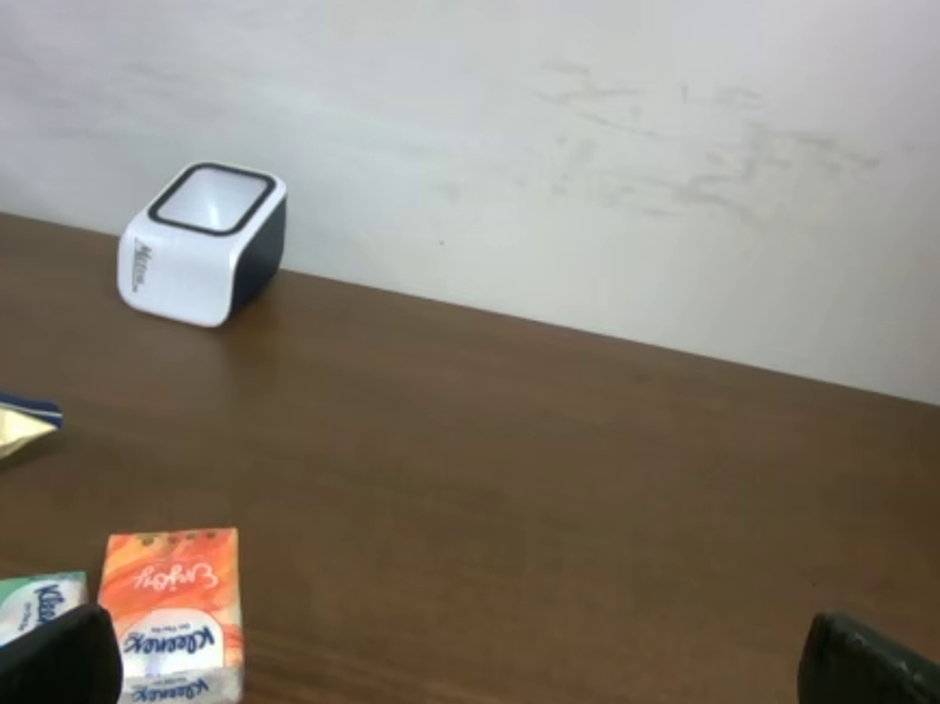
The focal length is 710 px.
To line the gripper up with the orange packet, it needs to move 0.11 meters to the left.
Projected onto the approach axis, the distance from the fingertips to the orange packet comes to 0.14 meters.
